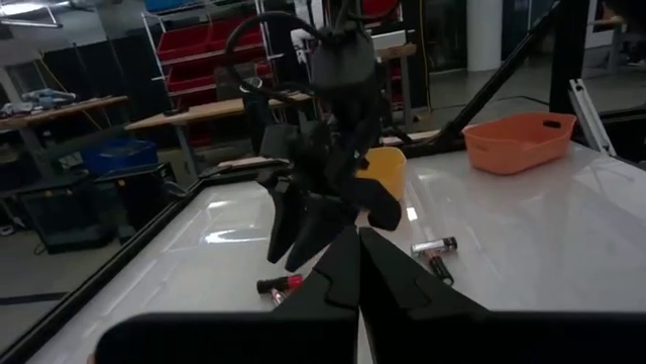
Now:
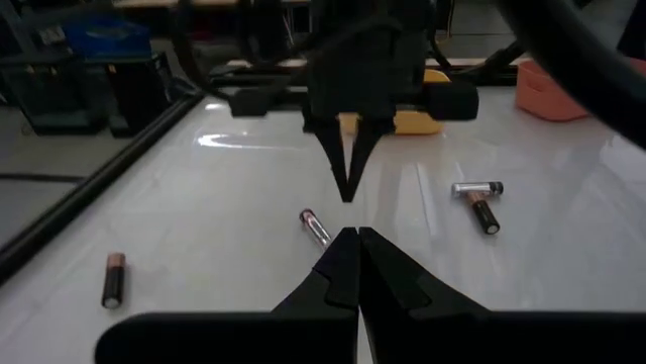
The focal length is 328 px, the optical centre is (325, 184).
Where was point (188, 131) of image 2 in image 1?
[177, 230]
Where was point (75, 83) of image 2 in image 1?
[87, 200]
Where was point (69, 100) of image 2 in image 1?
[81, 217]
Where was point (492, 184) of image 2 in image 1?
[445, 240]
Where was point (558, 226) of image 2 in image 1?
[510, 271]
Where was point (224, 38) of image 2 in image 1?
[224, 142]
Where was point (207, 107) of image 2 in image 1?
[197, 205]
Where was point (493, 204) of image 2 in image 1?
[449, 260]
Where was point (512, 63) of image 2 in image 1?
[462, 130]
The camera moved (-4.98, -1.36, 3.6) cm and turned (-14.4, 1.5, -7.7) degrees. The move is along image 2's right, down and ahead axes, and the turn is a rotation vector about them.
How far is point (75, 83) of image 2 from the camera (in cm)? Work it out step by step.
In image 1: (87, 200)
Lens distortion: small
Without the rotation = (87, 200) rotated by (14.4, -1.5, 7.7) degrees = (71, 82)
Disparity in x = 71 - 75 = -4 px, too small to triangulate
Estimated depth ~ 230.0 cm
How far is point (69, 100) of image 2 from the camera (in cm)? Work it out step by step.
In image 1: (81, 217)
Lens distortion: small
Without the rotation = (81, 217) rotated by (14.4, -1.5, 7.7) degrees = (66, 99)
Disparity in x = 66 - 69 = -3 px, too small to triangulate
Estimated depth ~ 233.7 cm
